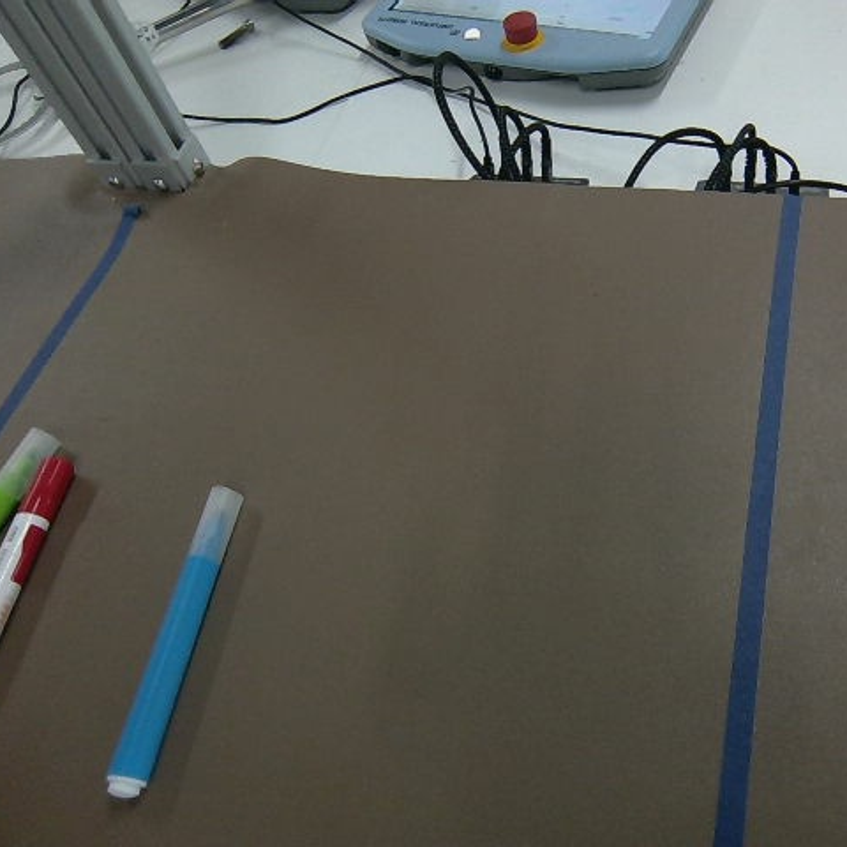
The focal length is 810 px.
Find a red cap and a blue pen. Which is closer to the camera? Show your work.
Red cap: at (44, 494), depth ≈ 39.6 cm
Blue pen: at (140, 745), depth ≈ 32.2 cm
Comparison: 32.2 < 39.6
Closer to the camera: blue pen
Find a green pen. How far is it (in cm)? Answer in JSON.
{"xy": [6, 493], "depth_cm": 40.1}
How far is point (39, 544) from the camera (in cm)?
38.9
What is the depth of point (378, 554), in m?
0.367
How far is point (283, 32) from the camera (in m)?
0.829
